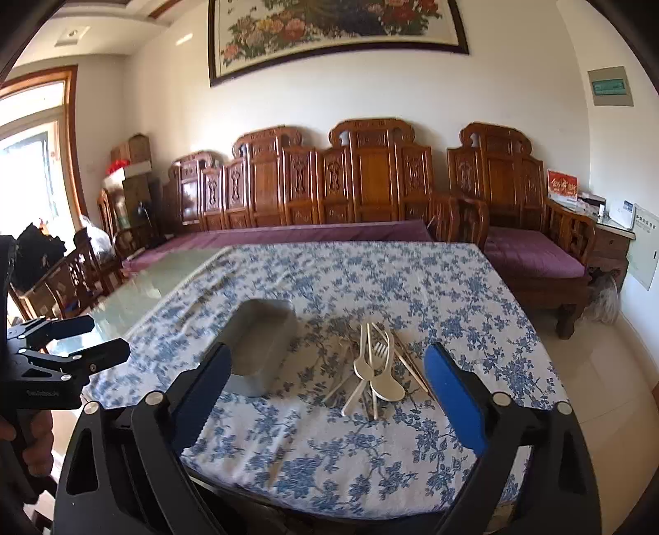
1. Can you tell if the surface at (x=181, y=143) is more than 9 feet away from the camera? Answer yes or no.
no
2. Where along the depth axis is the surface at (x=409, y=117), counting from the camera, in feet? Tell me briefly.
Estimated at 4.2 feet.
3. Depth estimate for the surface at (x=195, y=155), please. Report lengths in feet. Answer in a sentence.
It's 5.4 feet away.
4. distance from camera to the surface at (x=145, y=403), in feet? Tell me briefly.
Roughly 0.2 feet.
5. Are the camera and the surface at (x=327, y=450) separated by more than 1.7 feet? Answer yes or no.
no
